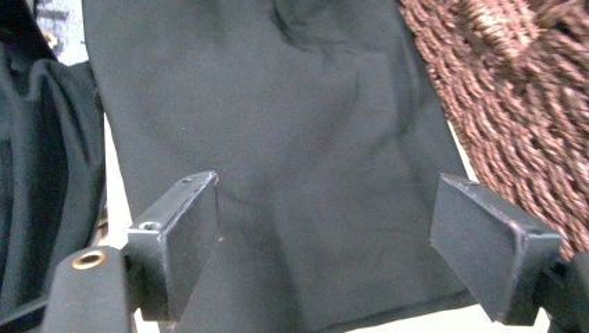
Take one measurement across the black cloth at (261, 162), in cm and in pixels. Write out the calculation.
Actual size ≈ 20.2 cm
Edge pixels: (123, 170), (456, 152)
Size in the image = √((456 - 123)² + (170 - 152)²) = 333 px
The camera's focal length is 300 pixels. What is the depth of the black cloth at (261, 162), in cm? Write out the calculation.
Distance = focal length × actual size / size in the image = 300 × 20.2 / 333 = 18.2 cm
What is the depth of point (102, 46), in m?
0.191
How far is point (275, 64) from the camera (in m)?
0.188
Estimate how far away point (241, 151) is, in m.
0.171
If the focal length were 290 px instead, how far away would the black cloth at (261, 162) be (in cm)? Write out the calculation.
Distance = focal length × actual size / size in the image = 290 × 20.2 / 333 = 17.6 cm
